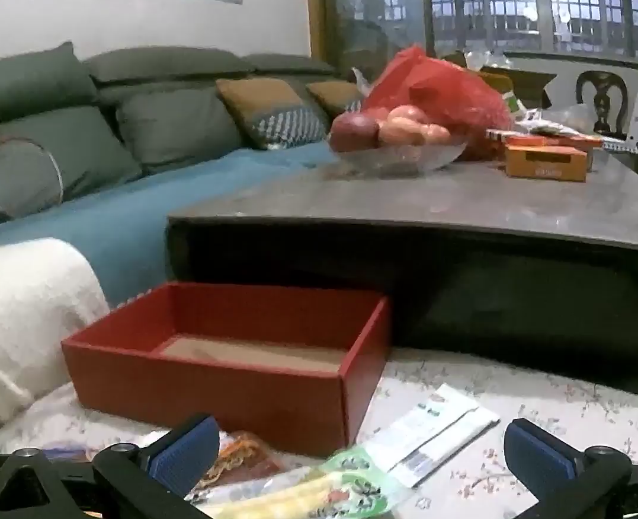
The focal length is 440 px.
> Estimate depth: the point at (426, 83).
812 millimetres
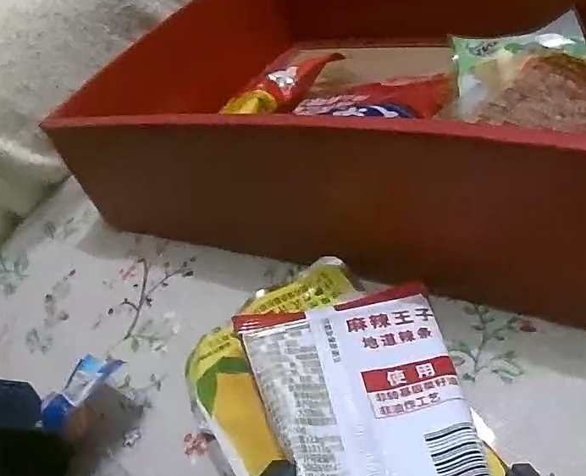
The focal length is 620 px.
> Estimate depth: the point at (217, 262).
273 millimetres
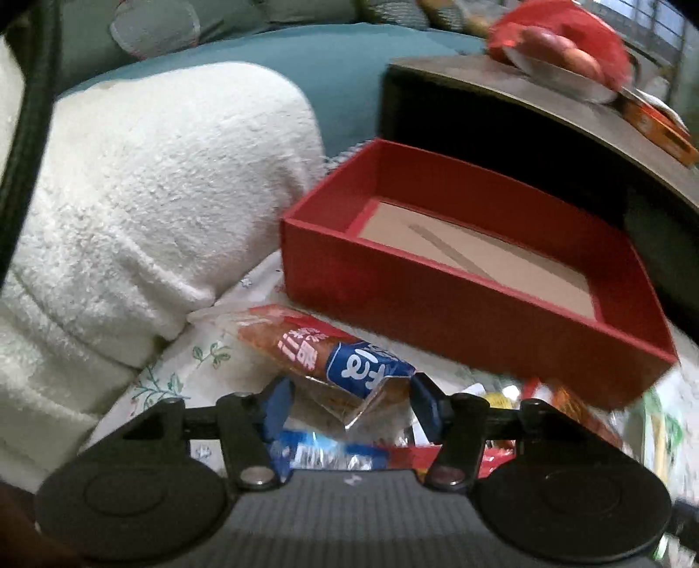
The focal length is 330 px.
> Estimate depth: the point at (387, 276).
183 millimetres
